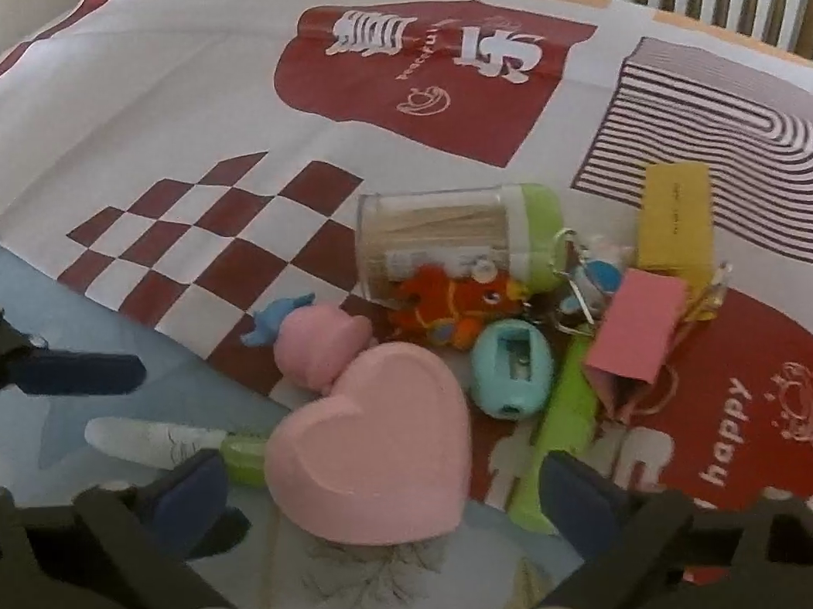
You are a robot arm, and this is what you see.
What's the pink heart at (370, 464)'s width?
Answer:
6.6 cm.
How far away from the viewer does the pink heart at (370, 464) sit?
Answer:
17.3 cm.
